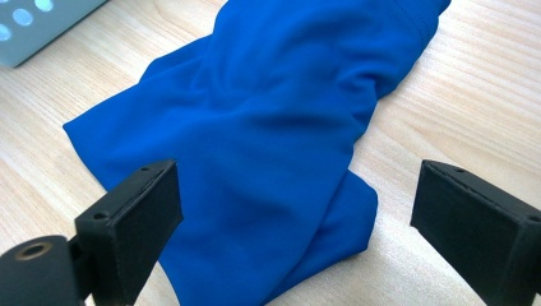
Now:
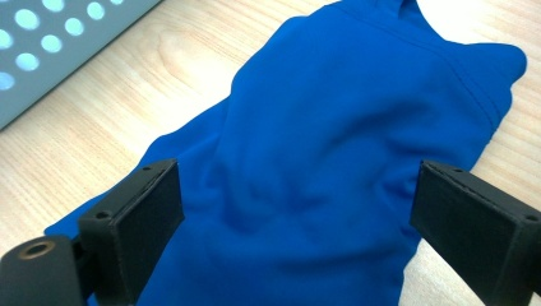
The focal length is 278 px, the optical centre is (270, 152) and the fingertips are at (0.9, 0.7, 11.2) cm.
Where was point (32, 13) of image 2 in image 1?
out of view
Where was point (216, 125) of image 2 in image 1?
[202, 49]
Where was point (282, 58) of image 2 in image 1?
out of view
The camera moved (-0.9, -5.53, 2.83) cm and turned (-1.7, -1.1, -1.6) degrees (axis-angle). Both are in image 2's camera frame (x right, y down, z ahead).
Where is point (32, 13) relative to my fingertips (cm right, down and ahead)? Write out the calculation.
In image 1: out of view, so can't triangulate
Estimated depth: about 13.3 cm
Right of the camera = (x - centre x) * depth / focal length = (32 - 270) * 13.3 / 278 = -11.4 cm
Down from the camera = (y - centre y) * depth / focal length = (13 - 152) * 13.3 / 278 = -6.7 cm
Offset = (right, down, depth) - fingertips = (-11.4, -6.7, 13.3) - (0.9, 0.7, 11.2) = (-12.3, -7.4, 2.1) cm
Between the fingers? no
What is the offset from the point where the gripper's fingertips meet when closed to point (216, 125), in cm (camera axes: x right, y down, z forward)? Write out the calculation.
In image 1: (202, 49)
Lens distortion: small
With the camera's turn undone = (202, 49) rotated by (1.7, 1.1, 1.6) degrees = (210, 38)
Shift in y = 38 - 125 = -87 px
Pixels from centre = 38 - 152 = -114 px
Depth = (focal length * move down - pixels from centre * move ahead) / shift = (278 * (-5.53) - (-114) * 2.83) / (-87) = (-1537.34 - (-322.62)) / (-87) = -1214.72 / (-87) = 14.0 cm
Right of the camera = (x - centre x) * depth / focal length = (216 - 270) * 14.0 / 278 = -2.7 cm
Down from the camera = (y - centre y) * depth / focal length = (125 - 152) * 14.0 / 278 = -1.4 cm
Offset = (right, down, depth) - fingertips = (-2.7, -1.4, 14.0) - (0.9, 0.7, 11.2) = (-3.6, -2.1, 2.8) cm
Between the fingers? no
